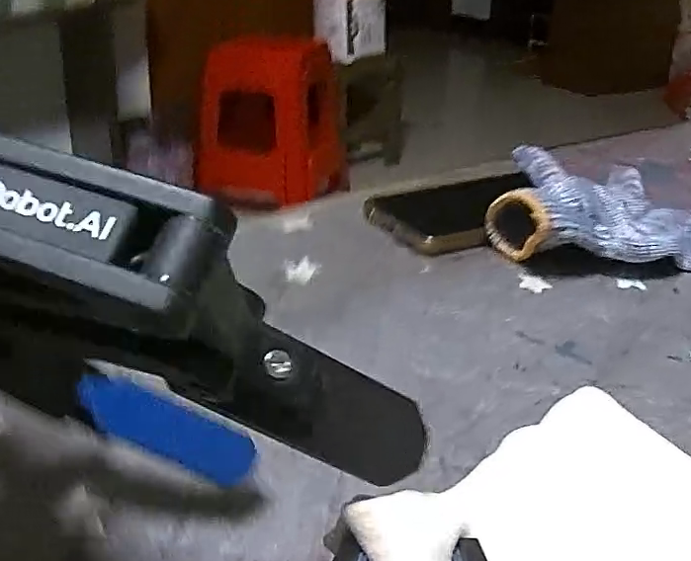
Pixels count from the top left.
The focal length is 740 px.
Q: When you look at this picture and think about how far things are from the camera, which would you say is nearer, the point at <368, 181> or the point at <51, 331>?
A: point at <51, 331>
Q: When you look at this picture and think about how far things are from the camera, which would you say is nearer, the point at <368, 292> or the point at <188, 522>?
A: point at <188, 522>
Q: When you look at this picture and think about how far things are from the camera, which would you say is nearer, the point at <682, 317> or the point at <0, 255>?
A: point at <0, 255>
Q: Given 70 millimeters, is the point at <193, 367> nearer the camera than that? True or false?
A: false
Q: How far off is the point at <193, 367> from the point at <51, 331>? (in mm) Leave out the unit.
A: 26
